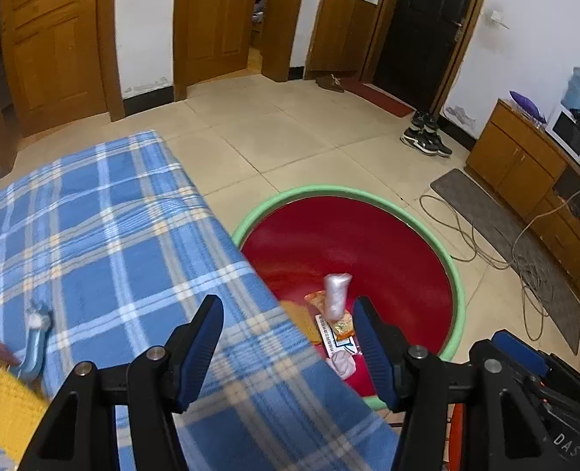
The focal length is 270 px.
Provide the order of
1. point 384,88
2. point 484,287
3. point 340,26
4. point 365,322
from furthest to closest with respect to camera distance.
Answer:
point 384,88, point 340,26, point 484,287, point 365,322

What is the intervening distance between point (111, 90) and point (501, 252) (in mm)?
2418

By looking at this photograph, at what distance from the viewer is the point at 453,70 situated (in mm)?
1620

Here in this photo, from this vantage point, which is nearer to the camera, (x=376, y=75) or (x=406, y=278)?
(x=406, y=278)

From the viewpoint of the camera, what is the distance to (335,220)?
13.24 inches

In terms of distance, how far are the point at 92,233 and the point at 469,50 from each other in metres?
2.521

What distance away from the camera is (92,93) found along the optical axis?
1223 mm

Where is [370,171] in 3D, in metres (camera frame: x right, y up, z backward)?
(0.415, 0.327, -1.305)

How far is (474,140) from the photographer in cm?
175.0

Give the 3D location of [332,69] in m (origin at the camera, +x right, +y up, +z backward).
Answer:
(0.404, 1.570, -2.169)

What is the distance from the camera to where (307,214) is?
322 mm

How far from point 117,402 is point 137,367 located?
16mm

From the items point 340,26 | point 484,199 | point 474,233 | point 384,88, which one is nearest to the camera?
point 474,233

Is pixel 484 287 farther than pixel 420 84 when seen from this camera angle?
No

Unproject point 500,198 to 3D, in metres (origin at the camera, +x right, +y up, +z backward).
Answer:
(1.397, 0.240, -1.360)

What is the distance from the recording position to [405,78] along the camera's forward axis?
2109mm

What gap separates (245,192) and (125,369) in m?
1.040

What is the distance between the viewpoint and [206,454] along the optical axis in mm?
118

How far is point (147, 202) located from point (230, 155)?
1060 millimetres

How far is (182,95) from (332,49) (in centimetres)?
139.6

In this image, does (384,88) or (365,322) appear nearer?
(365,322)

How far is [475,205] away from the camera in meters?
1.294

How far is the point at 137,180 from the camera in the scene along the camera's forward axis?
0.822 ft
